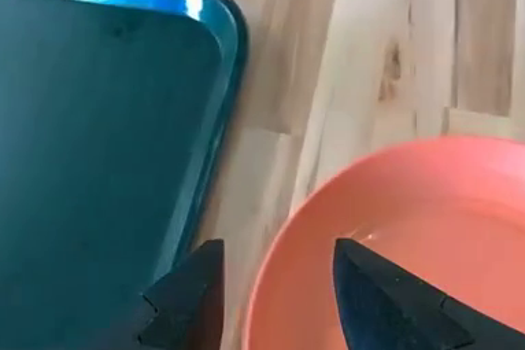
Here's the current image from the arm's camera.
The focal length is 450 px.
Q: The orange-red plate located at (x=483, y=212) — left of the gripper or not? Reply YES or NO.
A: NO.
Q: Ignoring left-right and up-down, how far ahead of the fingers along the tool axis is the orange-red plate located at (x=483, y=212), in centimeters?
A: 15 centimeters.
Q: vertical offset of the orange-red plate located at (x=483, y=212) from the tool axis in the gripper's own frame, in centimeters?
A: 5 centimeters down.
